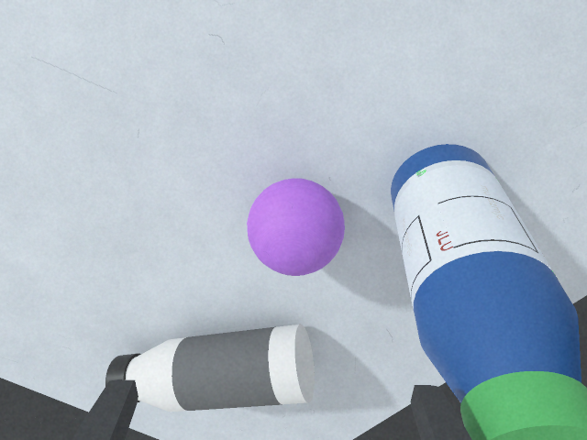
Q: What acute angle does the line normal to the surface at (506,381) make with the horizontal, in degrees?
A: 0°
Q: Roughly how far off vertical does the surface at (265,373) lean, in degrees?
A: 48°
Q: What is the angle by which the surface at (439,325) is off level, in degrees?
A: 70°
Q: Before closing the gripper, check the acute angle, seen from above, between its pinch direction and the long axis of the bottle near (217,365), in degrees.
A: 18°
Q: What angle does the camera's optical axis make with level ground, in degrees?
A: 54°
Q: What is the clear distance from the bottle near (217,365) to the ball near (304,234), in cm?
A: 5.5 cm
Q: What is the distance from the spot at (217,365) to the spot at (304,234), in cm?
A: 11.2 cm
